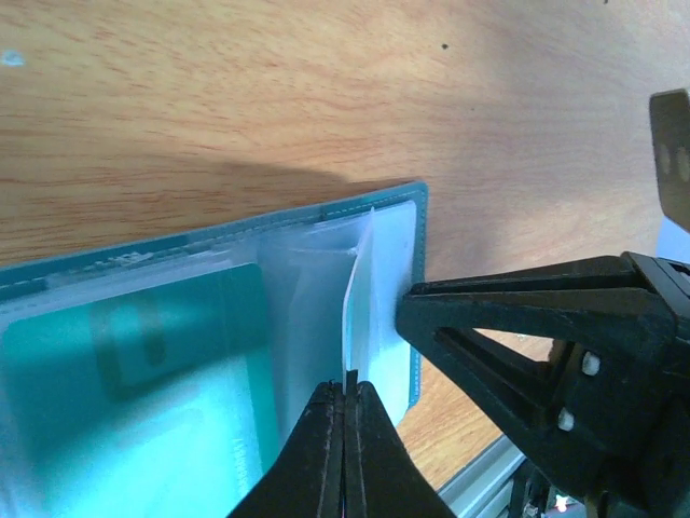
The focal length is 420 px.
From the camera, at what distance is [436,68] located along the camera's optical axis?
0.524ft

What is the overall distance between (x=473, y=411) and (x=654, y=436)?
5.67 inches

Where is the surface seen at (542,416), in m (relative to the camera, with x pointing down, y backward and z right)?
(0.052, -0.137, 0.066)

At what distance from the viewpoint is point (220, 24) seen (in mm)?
101

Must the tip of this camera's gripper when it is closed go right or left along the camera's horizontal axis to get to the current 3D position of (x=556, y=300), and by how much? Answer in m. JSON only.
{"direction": "right", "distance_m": 0.065}

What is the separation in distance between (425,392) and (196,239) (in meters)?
0.15

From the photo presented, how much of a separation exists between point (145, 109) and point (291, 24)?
0.155 ft

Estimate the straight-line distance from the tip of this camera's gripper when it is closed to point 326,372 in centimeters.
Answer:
3.9

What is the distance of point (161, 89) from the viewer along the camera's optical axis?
95 mm

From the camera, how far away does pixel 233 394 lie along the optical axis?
0.394ft

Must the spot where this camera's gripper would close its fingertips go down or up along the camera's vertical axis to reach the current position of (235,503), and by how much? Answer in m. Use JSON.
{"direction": "down", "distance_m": 0.042}

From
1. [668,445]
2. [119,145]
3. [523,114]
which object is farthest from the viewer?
[523,114]

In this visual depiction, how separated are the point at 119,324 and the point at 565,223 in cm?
28.8

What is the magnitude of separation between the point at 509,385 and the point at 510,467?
22.0cm

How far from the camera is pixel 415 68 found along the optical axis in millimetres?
152

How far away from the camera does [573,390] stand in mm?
127

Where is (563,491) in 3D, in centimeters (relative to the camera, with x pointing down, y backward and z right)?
(7.5, -13.2, 7.0)

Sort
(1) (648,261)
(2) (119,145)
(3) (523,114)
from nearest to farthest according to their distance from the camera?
(2) (119,145) → (1) (648,261) → (3) (523,114)

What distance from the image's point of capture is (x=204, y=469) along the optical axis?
0.386 ft

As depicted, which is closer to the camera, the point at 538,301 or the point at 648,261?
the point at 538,301

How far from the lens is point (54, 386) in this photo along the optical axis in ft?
0.28

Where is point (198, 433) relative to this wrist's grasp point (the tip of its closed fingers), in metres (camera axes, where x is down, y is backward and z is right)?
(0.014, -0.019, -0.040)

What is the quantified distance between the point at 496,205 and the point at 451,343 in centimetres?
9.4

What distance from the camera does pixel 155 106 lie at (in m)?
0.10

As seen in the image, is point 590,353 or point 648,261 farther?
point 648,261

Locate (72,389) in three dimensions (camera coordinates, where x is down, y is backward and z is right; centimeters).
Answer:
(2.8, -9.0, -5.8)

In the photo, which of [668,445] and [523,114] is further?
[523,114]
